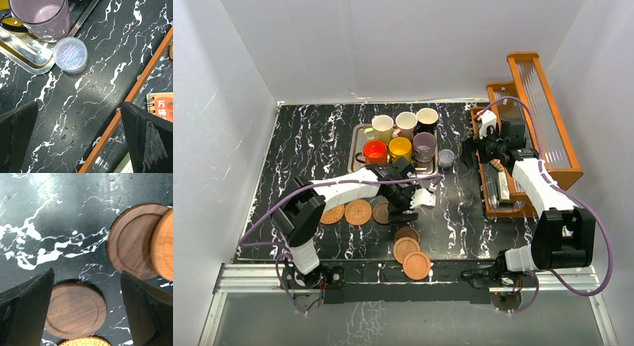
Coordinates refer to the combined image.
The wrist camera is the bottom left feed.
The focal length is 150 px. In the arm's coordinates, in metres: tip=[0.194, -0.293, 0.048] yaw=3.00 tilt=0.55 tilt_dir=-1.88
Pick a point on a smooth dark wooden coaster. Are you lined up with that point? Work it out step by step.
Smooth dark wooden coaster: pixel (75, 310)
Where the gripper would land: (84, 262)
Error right in the image ≈ -0.012 m
Error up in the image ≈ -0.064 m
Image right, in the arm's axes = (cos(yaw), sin(yaw)) = (cos(3.00), sin(3.00)) = (-0.990, 0.141)
Image up, in the arm's axes = (-sin(yaw), cos(yaw)) = (-0.141, -0.990)
Move = error right × image right + error up × image up = -0.012 × (-0.990, 0.141) + (-0.064) × (-0.141, -0.990) = (0.021, 0.062) m
New position = tip + move = (0.194, -0.293) + (0.021, 0.062) = (0.215, -0.231) m
Length of the move = √(0.021² + 0.062²) = 0.065 m
Lined up (within 0.02 m)? 0.065 ≥ 0.02, so no
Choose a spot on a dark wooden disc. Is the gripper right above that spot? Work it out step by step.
Dark wooden disc: pixel (133, 240)
Where the gripper would land: (84, 262)
Error right in the image ≈ 0.055 m
Error up in the image ≈ 0.027 m
Image right, in the arm's axes = (cos(yaw), sin(yaw)) = (cos(3.00), sin(3.00)) = (-0.990, 0.141)
Image up, in the arm's axes = (-sin(yaw), cos(yaw)) = (-0.141, -0.990)
Move = error right × image right + error up × image up = 0.055 × (-0.990, 0.141) + 0.027 × (-0.141, -0.990) = (-0.058, -0.019) m
New position = tip + move = (0.194, -0.293) + (-0.058, -0.019) = (0.136, -0.312) m
Length of the move = √((-0.058)² + (-0.019)²) = 0.061 m
Lined up (within 0.02 m)? 0.061 ≥ 0.02, so no
